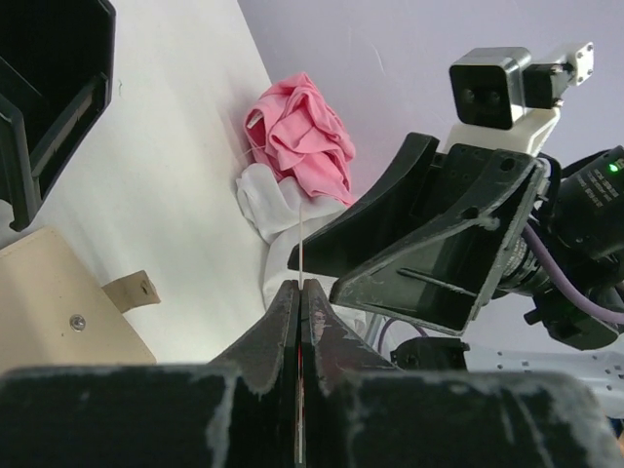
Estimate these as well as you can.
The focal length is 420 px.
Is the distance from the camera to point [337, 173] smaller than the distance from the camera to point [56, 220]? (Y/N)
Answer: N
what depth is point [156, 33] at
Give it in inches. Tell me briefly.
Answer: Its depth is about 16.3 inches.
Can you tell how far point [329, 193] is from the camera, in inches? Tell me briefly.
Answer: I'd estimate 19.2 inches.
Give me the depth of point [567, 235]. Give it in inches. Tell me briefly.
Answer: Approximately 10.7 inches.
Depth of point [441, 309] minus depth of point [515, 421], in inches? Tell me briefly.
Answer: Around 7.5 inches deeper.
